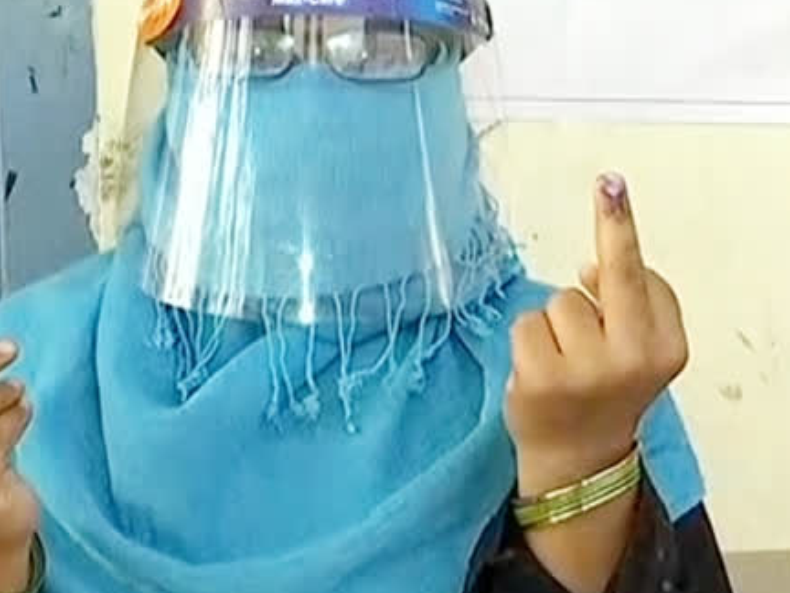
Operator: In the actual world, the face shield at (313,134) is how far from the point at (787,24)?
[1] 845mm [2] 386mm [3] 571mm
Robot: 3
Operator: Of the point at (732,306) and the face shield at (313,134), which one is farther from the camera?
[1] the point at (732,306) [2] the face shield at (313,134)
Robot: 1
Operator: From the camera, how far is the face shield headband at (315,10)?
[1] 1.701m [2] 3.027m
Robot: 1
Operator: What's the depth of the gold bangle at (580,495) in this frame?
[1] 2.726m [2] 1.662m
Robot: 2
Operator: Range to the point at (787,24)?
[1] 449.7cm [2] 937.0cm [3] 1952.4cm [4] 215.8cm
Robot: 4
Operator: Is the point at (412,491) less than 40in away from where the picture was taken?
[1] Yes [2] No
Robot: 2
